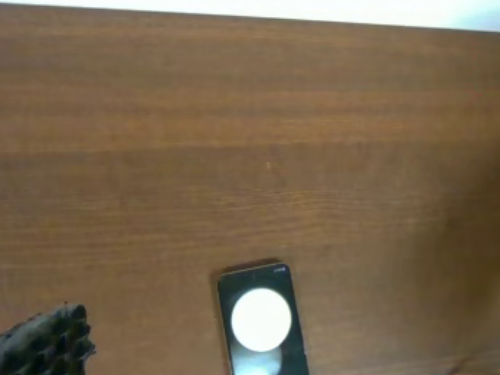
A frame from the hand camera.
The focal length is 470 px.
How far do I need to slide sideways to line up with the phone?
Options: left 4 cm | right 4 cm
left 4 cm
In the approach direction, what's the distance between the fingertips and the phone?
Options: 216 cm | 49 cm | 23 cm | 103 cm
23 cm
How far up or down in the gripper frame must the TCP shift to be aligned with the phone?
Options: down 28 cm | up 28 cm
down 28 cm
